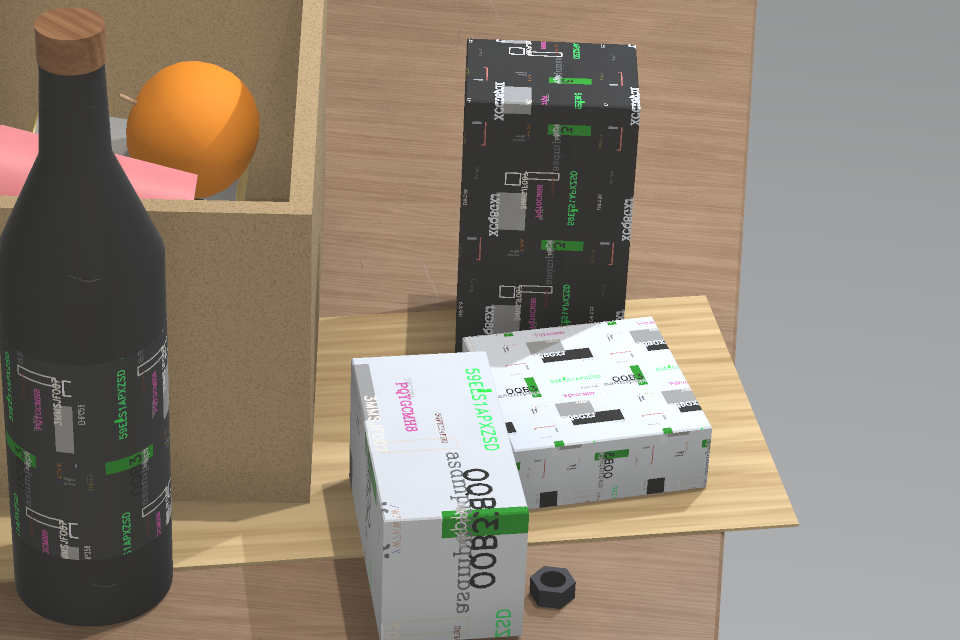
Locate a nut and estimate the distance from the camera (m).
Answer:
[552, 587], 1.438 m

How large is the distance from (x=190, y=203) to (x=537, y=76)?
0.22 m

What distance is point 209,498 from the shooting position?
148.1cm

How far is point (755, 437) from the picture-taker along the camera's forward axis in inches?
60.86

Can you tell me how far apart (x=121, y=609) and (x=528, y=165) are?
1.039 feet

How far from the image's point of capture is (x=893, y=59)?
3.54m

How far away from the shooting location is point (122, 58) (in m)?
1.67

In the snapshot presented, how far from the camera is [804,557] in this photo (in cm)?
272.9

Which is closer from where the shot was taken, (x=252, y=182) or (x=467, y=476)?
(x=467, y=476)

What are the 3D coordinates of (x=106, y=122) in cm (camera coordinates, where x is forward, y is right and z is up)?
(128.5, -16.2, 8.6)

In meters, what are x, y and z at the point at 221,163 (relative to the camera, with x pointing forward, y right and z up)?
(1.541, -0.135, 0.082)

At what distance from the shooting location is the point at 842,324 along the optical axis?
3058 mm

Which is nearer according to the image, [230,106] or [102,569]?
[102,569]

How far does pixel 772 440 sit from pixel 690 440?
1407mm

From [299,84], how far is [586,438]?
9.07 inches

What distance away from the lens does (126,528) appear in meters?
1.37

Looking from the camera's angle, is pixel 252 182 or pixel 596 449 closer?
pixel 596 449

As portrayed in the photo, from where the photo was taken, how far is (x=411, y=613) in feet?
4.54
